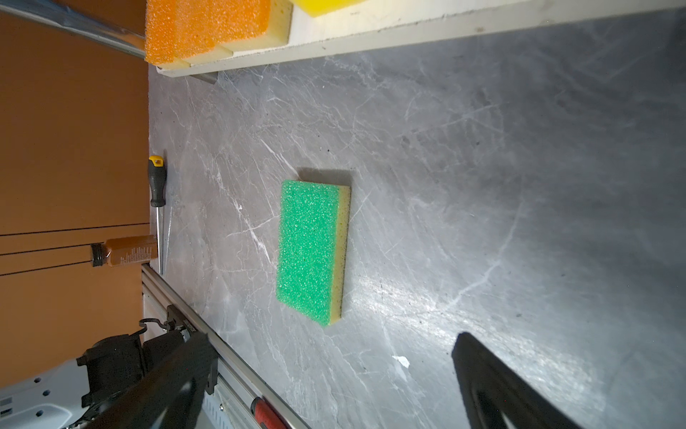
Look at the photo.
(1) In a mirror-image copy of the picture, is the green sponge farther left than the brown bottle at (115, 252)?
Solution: Yes.
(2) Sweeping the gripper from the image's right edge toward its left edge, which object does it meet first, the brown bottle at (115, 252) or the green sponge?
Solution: The green sponge.
